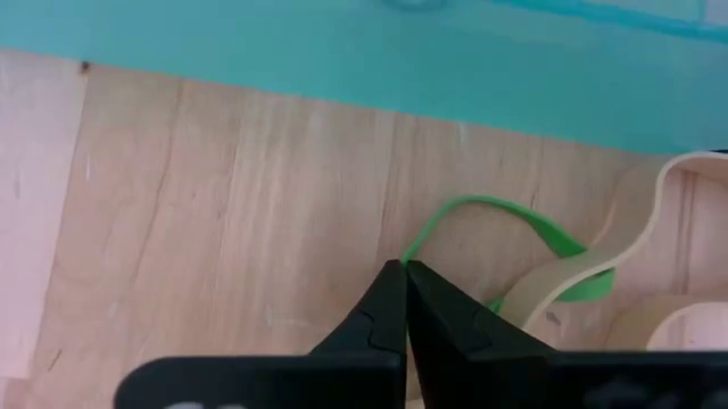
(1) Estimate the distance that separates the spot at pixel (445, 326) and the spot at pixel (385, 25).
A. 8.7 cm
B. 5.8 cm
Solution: A
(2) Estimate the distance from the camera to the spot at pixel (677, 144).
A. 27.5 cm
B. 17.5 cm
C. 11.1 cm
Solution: C
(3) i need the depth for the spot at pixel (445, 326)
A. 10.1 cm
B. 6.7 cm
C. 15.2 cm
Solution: B
